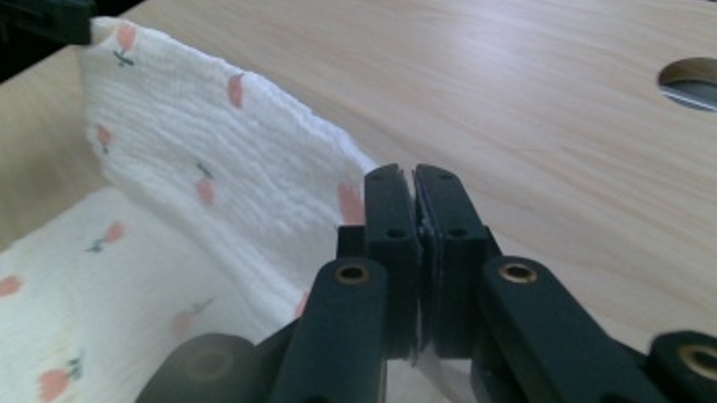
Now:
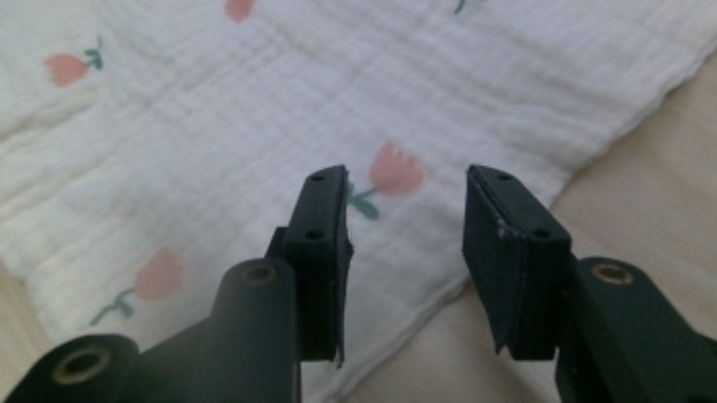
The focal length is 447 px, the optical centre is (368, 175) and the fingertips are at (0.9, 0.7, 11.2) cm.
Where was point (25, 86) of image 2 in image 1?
out of view
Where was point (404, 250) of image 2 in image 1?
out of view
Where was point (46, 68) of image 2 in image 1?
[38, 385]
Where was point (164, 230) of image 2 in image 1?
out of view
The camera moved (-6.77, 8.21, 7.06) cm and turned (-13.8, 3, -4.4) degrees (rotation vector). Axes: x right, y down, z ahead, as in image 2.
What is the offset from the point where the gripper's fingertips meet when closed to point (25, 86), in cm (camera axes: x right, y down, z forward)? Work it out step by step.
Same point in image 1: out of view, so can't triangulate
Estimated depth ≈ 17.5 cm
Right of the camera ≈ -13.6 cm
Down from the camera ≈ -3.5 cm
From the fingertips = (right, down, depth) − fingertips = (-13.6, -3.5, 17.5) − (0.9, 0.7, 11.2) = (-14.5, -4.2, 6.3) cm
Between the fingers? no
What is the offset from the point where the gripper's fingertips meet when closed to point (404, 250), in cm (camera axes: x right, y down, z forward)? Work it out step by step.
Same point in image 1: out of view, so can't triangulate
Estimated depth ≈ 12.2 cm
Right of the camera = (x − centre x) × depth ÷ focal length = (404 − 368) × 12.2 ÷ 447 = 1.0 cm
Down from the camera = (y − centre y) × depth ÷ focal length = (250 − 175) × 12.2 ÷ 447 = 2.0 cm
From the fingertips = (right, down, depth) − fingertips = (1.0, 2.0, 12.2) − (0.9, 0.7, 11.2) = (0.1, 1.3, 1.0) cm
Between the fingers? maybe
